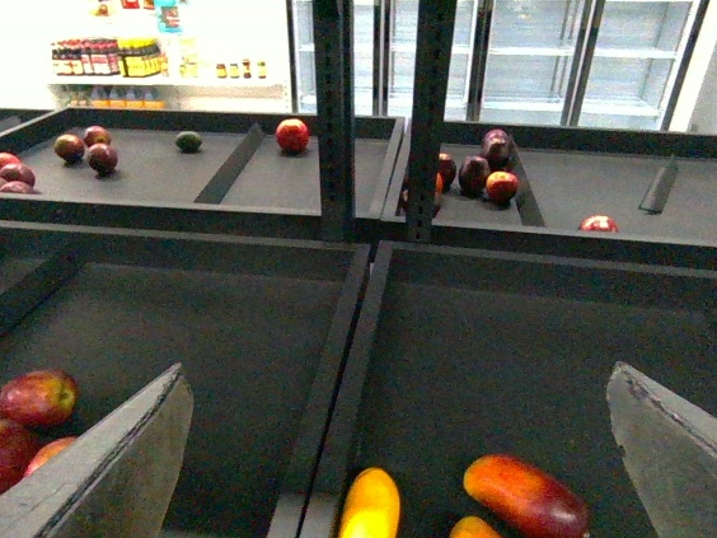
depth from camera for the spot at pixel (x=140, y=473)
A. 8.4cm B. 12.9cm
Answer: A
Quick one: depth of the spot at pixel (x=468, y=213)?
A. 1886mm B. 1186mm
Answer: B
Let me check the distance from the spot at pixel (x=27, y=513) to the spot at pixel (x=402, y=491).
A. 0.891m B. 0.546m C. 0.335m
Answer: B
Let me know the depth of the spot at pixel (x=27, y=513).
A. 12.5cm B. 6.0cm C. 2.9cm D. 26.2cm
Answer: B
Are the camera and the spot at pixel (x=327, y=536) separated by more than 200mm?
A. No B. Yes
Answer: B
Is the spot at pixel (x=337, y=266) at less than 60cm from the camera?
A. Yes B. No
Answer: B
